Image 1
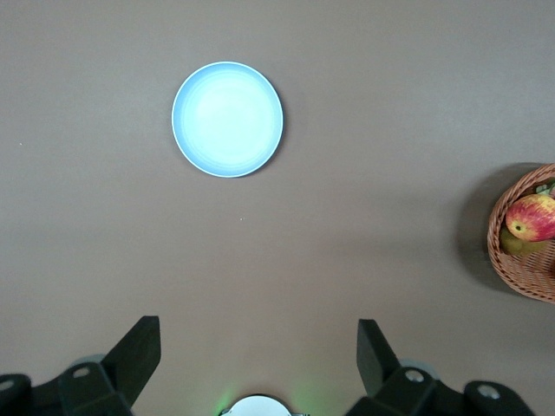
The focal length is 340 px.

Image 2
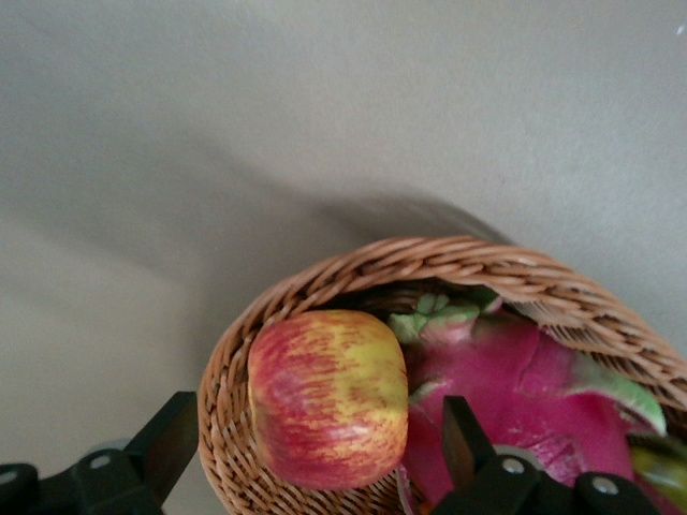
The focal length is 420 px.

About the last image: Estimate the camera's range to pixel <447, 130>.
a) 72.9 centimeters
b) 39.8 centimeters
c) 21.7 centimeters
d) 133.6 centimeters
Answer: c
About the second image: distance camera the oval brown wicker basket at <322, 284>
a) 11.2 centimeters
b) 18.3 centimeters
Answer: b
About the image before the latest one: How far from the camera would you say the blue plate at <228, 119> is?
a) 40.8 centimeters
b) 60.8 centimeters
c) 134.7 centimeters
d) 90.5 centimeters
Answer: b
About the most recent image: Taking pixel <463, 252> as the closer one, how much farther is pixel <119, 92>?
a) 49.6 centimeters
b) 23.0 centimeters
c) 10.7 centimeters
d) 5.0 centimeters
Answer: d
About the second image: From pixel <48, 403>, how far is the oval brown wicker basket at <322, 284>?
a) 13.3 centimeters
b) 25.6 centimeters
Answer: b
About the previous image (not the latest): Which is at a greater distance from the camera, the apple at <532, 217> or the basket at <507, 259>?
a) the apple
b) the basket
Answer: b
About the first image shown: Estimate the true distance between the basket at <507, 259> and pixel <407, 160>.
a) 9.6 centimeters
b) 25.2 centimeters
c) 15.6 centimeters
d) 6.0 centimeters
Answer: b
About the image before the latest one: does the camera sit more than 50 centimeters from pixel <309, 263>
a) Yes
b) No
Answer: a
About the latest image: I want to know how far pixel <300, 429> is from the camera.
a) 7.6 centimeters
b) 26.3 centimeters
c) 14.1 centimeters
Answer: c
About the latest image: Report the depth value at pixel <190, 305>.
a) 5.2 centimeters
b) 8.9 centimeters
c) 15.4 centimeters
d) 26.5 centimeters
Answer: d
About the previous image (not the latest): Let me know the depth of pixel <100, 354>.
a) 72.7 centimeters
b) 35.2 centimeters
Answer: a
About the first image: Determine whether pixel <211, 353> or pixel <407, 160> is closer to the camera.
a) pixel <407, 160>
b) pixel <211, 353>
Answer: a
